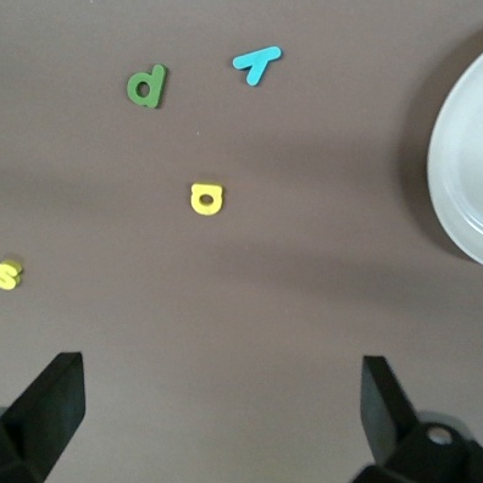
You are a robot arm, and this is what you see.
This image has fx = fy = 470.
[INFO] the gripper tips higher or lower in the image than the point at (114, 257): lower
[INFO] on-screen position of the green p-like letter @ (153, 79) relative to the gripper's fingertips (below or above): above
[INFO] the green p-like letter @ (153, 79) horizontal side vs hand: left
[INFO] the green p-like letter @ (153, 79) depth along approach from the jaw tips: 19.8 cm
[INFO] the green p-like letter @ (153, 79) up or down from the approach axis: up
